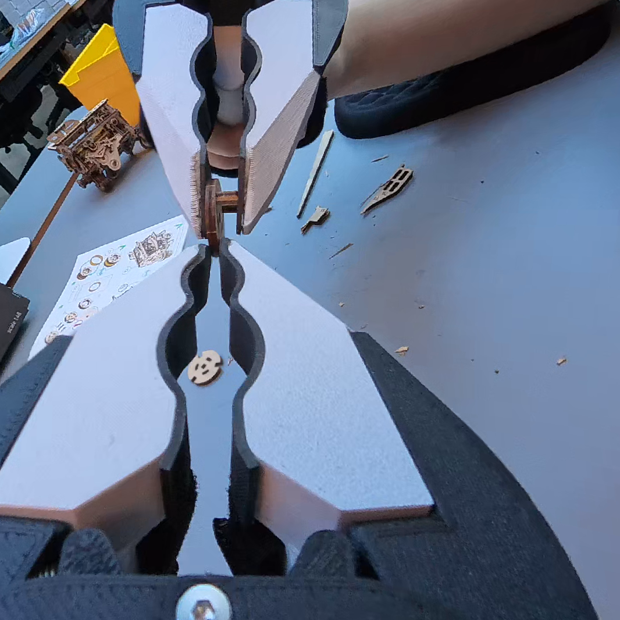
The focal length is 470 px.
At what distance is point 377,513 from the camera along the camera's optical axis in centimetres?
6.8

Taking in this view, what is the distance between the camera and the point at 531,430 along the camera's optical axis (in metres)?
0.212

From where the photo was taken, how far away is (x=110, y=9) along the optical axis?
3.393 metres

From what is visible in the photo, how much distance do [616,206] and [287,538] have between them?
258mm

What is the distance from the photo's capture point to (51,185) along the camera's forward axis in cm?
62.9

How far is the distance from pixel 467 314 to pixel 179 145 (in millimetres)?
170

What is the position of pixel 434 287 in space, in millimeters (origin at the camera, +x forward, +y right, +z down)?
(272, 63, -14)

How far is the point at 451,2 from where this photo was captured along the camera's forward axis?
1.020 feet

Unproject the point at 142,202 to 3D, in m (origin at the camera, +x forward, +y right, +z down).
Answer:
(0.477, -0.184, -0.118)

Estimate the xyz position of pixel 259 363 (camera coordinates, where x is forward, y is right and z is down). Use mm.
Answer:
(90, -11, 10)

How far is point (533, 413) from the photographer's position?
21.6 centimetres

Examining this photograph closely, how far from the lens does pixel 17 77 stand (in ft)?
6.968

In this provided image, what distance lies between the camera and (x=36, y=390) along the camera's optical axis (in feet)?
0.248

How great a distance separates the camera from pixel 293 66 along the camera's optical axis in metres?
0.162

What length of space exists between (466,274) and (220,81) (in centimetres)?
16.1
